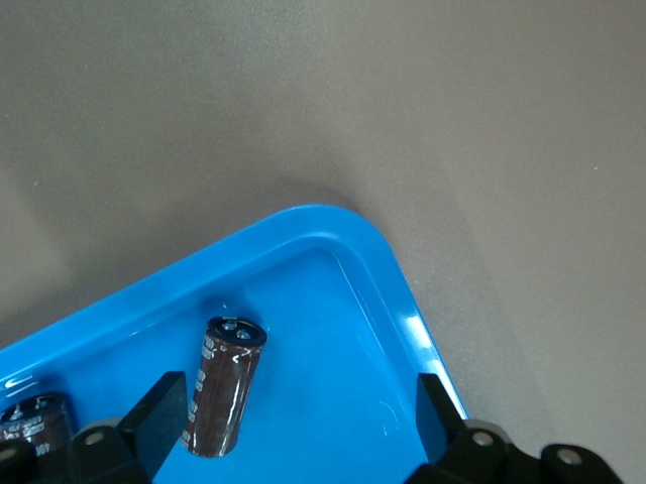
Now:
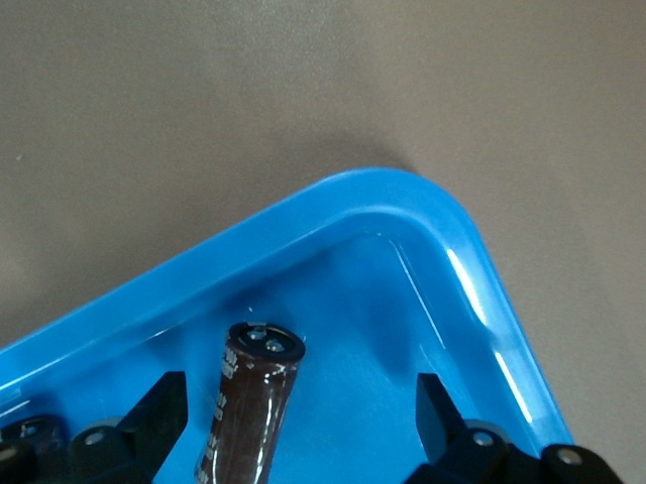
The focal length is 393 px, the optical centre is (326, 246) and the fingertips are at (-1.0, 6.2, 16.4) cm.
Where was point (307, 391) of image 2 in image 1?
[269, 369]
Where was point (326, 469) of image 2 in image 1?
[284, 431]
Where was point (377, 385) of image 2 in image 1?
[325, 366]
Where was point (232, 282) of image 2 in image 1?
[210, 286]
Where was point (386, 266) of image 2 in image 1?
[331, 274]
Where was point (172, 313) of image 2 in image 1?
[161, 310]
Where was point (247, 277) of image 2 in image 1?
[222, 283]
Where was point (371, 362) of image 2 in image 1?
[321, 348]
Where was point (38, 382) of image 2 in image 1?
[46, 367]
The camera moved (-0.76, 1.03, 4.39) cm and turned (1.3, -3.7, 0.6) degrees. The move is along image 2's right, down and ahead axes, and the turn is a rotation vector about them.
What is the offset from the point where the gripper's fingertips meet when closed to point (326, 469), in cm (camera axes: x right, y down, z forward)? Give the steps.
In image 1: (284, 431)
Lens distortion: small
With the camera's turn undone = (284, 431) rotated by (-1.3, 3.7, -0.6) degrees = (311, 441)
Parallax in y = 441 - 469 = -28 px
Pixels from centre = 441 - 246 = 195 px
Depth = (focal length × move down - pixels from centre × move ahead) / parallax = (393 × 1.03 - 195 × 4.39) / (-28) = (404.79 - 856.05) / (-28) = -451.26 / (-28) = 16.1 cm
Right of the camera ≈ 0.0 cm
Down from the camera ≈ 9.3 cm
Offset = (right, down, depth) - fingertips = (0.0, 9.3, 16.1) - (-1.0, 6.2, 16.4) = (1.0, 3.1, -0.3) cm
Would closing now pinch that exact spot? no
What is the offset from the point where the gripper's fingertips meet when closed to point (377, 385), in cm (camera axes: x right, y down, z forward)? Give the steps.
In image 1: (325, 366)
Lens distortion: small
With the camera's turn undone = (325, 366) rotated by (-1.3, 3.7, -0.6) degrees = (352, 376)
Parallax in x = 352 - 377 = -25 px
Pixels from centre = 352 - 326 = 26 px
Depth = (focal length × move right - pixels from centre × move ahead) / parallax = (393 × (-0.76) - 26 × 4.39) / (-25) = (-298.68 - 114.14) / (-25) = -412.82 / (-25) = 16.5 cm
Right of the camera = (x - centre x) × depth / focal length = (377 - 326) × 16.5 / 393 = 2.1 cm
Down from the camera = (y - centre y) × depth / focal length = (385 - 246) × 16.5 / 393 = 5.8 cm
Offset = (right, down, depth) - fingertips = (2.1, 5.8, 16.5) - (-1.0, 6.2, 16.4) = (3.1, -0.4, 0.1) cm
Would closing now pinch that exact spot? maybe
